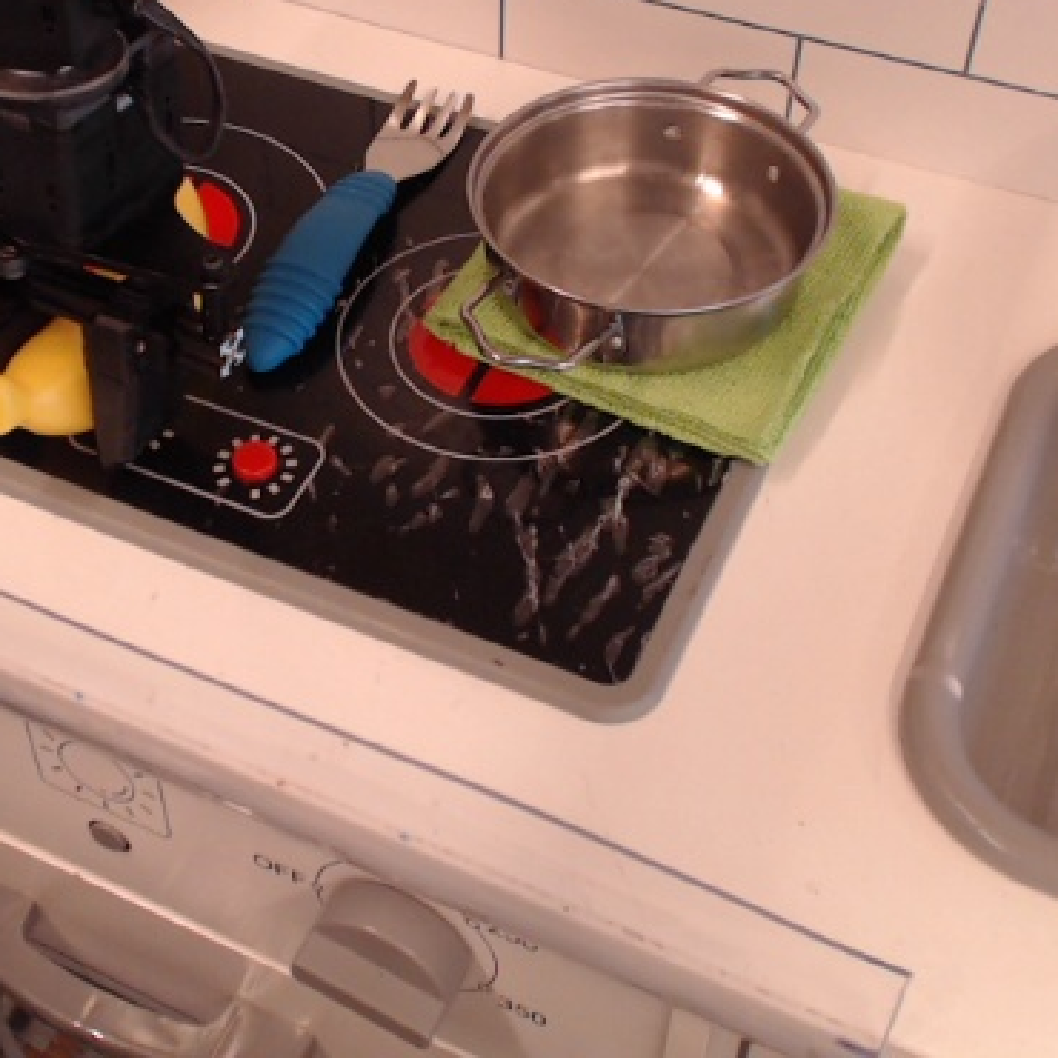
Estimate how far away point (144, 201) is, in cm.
43.7
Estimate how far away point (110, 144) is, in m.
0.415
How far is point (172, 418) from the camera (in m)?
0.464
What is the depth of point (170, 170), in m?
0.442
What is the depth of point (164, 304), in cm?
42.8
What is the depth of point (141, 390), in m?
0.432
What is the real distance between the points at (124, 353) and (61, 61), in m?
0.073
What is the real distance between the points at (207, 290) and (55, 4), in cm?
7.4
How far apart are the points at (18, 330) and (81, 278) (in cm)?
3.3
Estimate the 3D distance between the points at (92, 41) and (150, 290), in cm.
6.3
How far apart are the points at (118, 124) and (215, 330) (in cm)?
5.4
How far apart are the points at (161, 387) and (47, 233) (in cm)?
5.9
